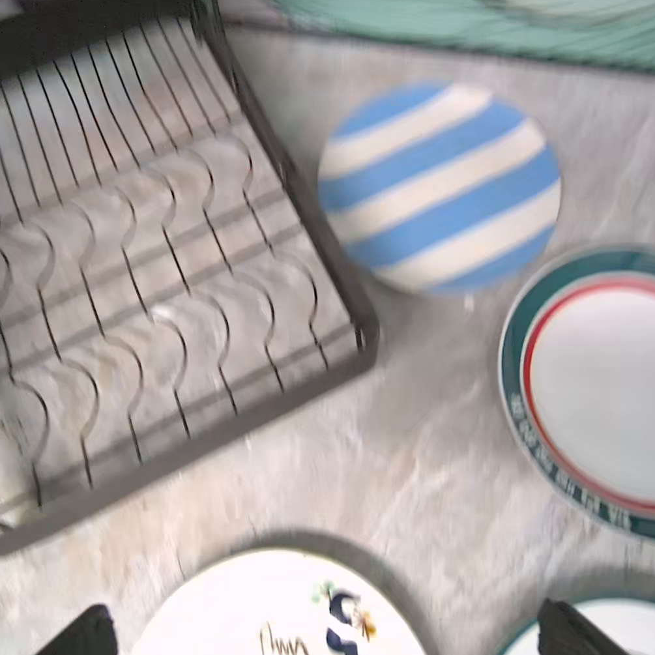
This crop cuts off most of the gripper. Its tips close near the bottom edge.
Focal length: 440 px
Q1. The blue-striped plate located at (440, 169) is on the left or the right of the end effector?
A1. Confirmed: right.

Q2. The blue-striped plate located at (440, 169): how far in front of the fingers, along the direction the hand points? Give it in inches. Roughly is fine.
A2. 14 inches from the fingertips.

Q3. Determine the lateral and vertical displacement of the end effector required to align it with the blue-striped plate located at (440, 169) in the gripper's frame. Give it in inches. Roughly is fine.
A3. It's 4 inches right and 3 inches up in the gripper's frame.

